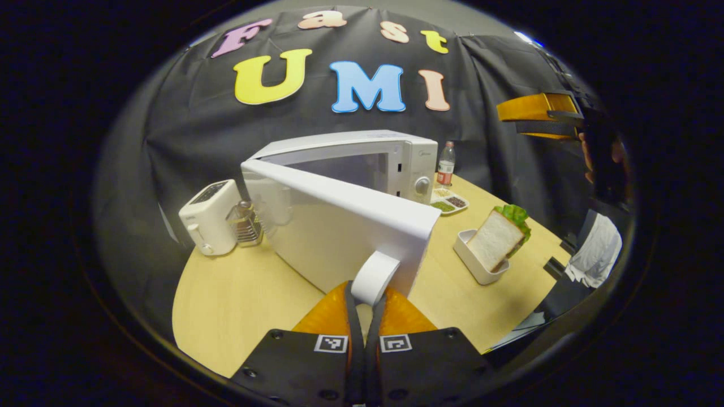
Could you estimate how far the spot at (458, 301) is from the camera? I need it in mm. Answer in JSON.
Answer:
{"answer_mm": 285}
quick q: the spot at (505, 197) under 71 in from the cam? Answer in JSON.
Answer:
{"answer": true}
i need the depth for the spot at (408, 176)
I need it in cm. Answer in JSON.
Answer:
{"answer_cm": 42.5}
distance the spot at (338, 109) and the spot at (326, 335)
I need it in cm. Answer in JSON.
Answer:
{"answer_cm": 82.0}
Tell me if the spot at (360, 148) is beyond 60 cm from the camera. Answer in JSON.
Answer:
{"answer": false}
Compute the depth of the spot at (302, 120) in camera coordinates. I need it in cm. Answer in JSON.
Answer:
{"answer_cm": 63.7}
